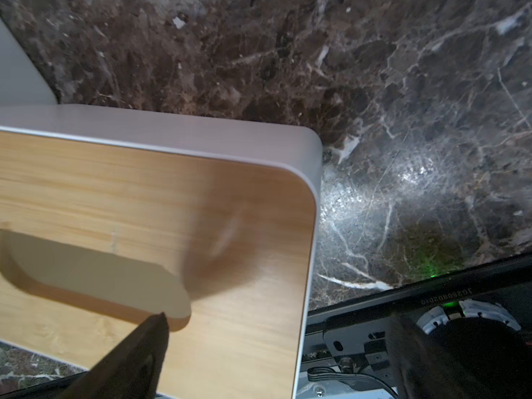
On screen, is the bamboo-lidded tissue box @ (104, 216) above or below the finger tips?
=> above
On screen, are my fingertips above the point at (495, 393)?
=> yes
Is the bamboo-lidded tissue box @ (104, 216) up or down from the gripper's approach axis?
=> up
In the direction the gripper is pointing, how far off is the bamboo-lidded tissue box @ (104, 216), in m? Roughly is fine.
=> 0.03 metres
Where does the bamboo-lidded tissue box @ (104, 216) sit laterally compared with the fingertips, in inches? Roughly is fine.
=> left by 3 inches
